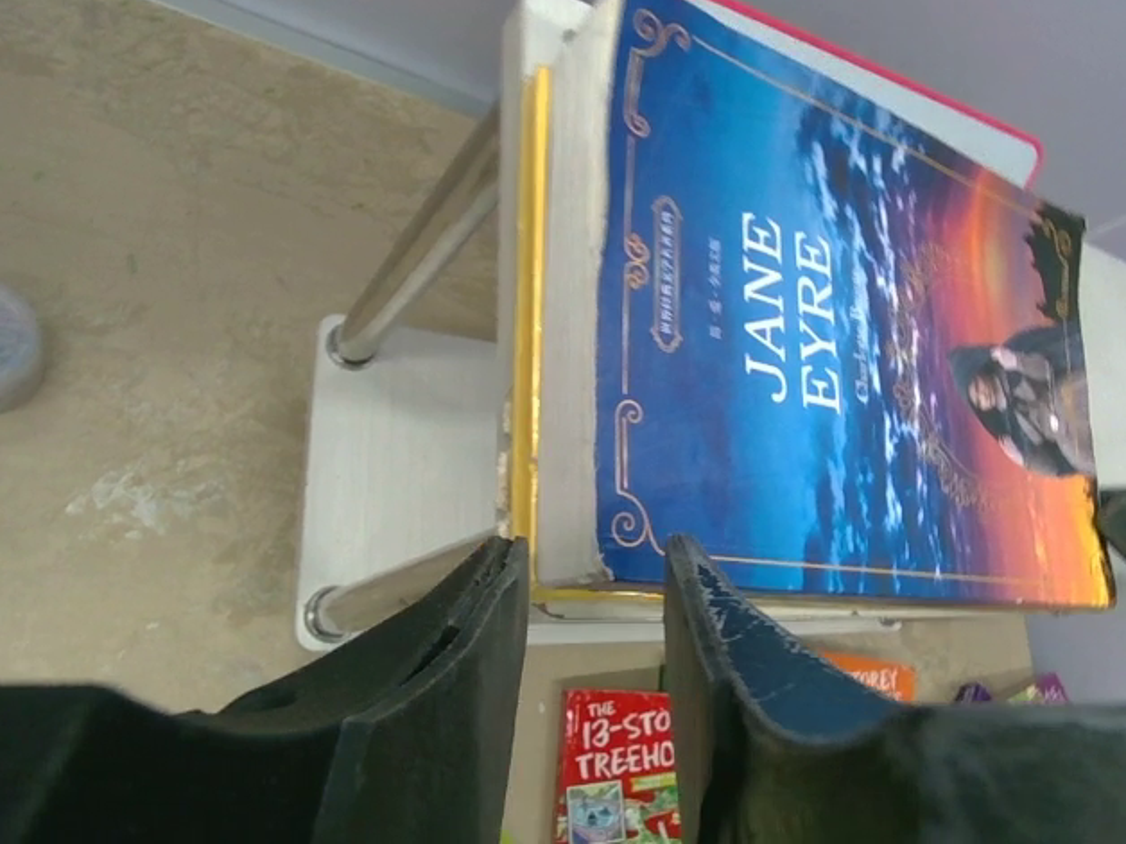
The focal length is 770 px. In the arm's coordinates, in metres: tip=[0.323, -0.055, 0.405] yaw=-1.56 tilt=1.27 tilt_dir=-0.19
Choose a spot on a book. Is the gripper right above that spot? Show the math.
Book: at (816, 386)
Spot straight below the gripper: (561, 562)
Offset right in the picture ~ 0.067 m
Offset up in the picture ~ 0.052 m
Picture right, in the arm's axes = (cos(yaw), sin(yaw)) = (cos(-1.56), sin(-1.56)) = (0.011, -1.000)
Picture up, in the arm's axes = (-sin(yaw), cos(yaw)) = (1.000, 0.011)
Move = offset right * picture right + offset up * picture up = 0.067 * (0.011, -1.000) + 0.052 * (1.000, 0.011) = (0.053, -0.066) m
New position = tip + move = (0.323, -0.055) + (0.053, -0.066) = (0.376, -0.121) m
Distance to move = sqrt(0.053**2 + (-0.066)**2) = 0.085 m
Lined up (within 0.02 m)? 0.085 >= 0.02, so no
